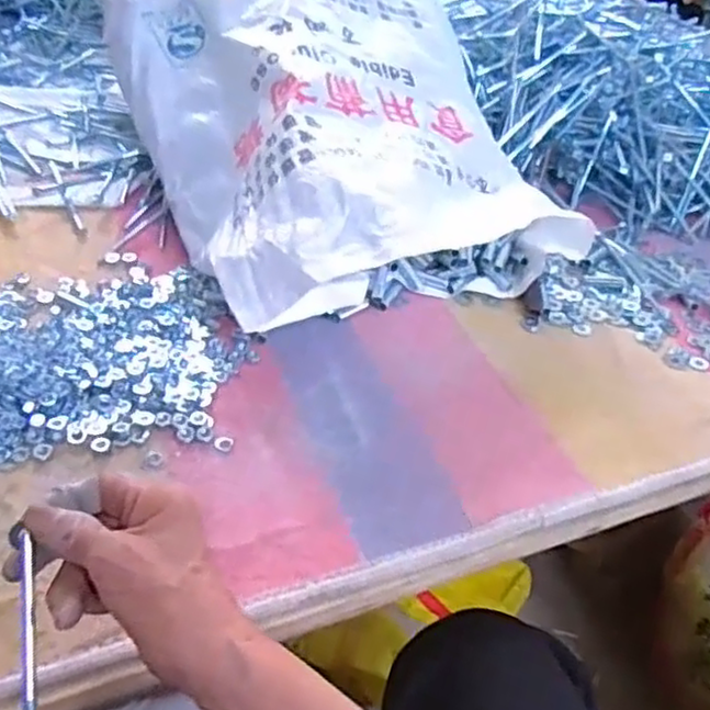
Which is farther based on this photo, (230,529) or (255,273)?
(255,273)

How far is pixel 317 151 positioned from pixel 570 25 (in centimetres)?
53.8

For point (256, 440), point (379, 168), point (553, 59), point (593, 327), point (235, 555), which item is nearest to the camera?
point (235, 555)

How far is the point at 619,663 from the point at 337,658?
43.6 centimetres

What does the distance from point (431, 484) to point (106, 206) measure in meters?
0.523

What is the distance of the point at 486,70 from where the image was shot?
0.974m

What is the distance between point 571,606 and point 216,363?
2.142 feet

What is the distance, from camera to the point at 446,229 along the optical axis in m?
0.632

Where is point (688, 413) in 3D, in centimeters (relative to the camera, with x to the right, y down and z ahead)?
(31.2, 5.4, 67.4)

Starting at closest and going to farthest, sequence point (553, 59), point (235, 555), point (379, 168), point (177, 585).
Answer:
point (177, 585) → point (235, 555) → point (379, 168) → point (553, 59)

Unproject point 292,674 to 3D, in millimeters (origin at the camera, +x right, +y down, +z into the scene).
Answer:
(-29, 149, 357)

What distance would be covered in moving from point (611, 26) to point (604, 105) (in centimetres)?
15.1

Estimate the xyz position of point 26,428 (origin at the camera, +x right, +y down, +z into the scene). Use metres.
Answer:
(-0.247, 0.054, 0.570)

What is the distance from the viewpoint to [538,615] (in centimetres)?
103.4

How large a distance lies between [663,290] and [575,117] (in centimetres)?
27.9

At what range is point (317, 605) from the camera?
487 mm

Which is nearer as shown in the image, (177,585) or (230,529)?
(177,585)

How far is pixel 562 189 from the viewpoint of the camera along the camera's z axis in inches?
36.45

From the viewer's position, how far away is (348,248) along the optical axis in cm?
60.6

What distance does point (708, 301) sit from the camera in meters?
0.777

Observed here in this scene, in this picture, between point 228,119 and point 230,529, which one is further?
point 228,119

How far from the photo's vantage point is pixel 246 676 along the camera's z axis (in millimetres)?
351

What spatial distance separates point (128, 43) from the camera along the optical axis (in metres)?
0.849
